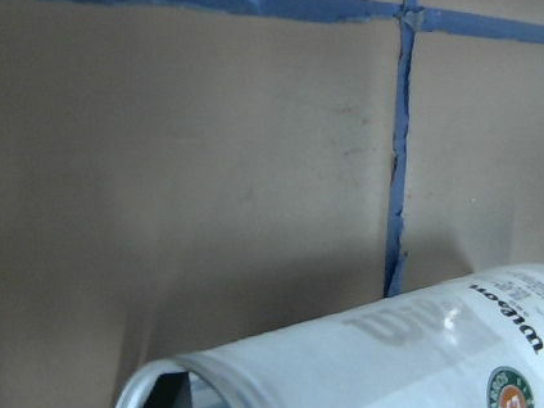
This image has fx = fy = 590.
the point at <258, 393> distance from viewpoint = 15 cm
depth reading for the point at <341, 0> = 20 cm
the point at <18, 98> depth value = 14 cm
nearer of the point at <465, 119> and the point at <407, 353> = the point at <407, 353>
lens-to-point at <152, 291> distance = 18 cm
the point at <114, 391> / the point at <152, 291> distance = 3 cm
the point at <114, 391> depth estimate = 17 cm
